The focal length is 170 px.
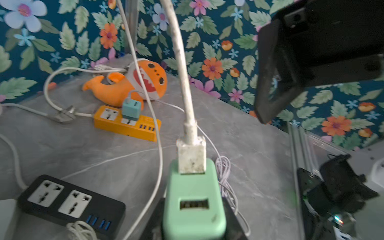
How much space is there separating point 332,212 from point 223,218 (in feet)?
1.481

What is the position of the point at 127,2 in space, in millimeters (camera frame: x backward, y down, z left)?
(-608, -402, 236)

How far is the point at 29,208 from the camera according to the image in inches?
11.08

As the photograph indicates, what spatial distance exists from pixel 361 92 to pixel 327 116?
4.60 inches

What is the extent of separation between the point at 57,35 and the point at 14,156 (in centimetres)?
29.3

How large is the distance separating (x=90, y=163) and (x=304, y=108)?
699 mm

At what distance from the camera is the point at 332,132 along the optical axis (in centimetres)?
64.4

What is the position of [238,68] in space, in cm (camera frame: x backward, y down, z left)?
(-64.6, -18.8, -17.9)

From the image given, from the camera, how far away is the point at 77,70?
20.69 inches

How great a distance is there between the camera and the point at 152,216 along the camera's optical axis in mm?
82

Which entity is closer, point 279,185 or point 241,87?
point 279,185

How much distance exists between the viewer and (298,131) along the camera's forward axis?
0.677 m

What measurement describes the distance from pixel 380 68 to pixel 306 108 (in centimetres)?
59.8

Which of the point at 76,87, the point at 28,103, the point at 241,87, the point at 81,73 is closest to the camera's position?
the point at 28,103

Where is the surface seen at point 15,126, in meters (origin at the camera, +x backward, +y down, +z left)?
(-0.383, 0.012, 0.383)

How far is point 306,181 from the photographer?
0.495 m

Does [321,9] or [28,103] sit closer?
[321,9]

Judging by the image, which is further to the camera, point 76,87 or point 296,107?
point 296,107

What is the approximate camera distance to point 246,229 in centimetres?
37.3

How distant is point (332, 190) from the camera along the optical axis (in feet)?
1.213

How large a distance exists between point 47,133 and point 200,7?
56.4 cm

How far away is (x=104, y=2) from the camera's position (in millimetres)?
532

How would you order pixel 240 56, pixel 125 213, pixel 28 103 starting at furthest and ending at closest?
1. pixel 240 56
2. pixel 28 103
3. pixel 125 213
